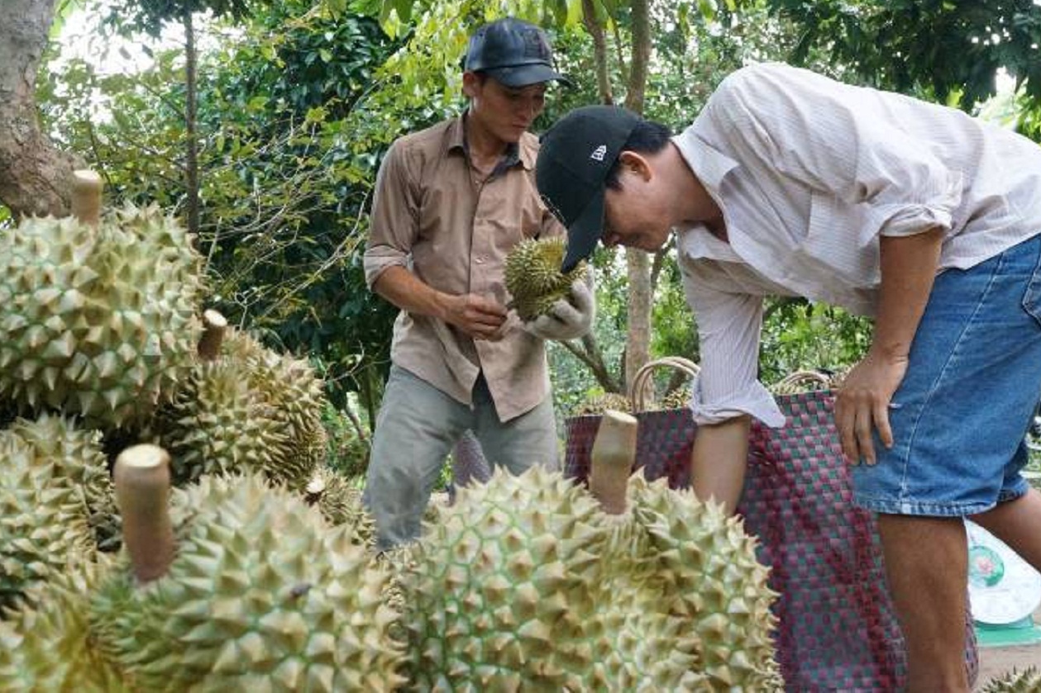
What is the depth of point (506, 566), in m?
1.03
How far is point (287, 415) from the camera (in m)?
1.55
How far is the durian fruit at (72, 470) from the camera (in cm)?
119.6
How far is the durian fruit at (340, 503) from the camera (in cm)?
158.8
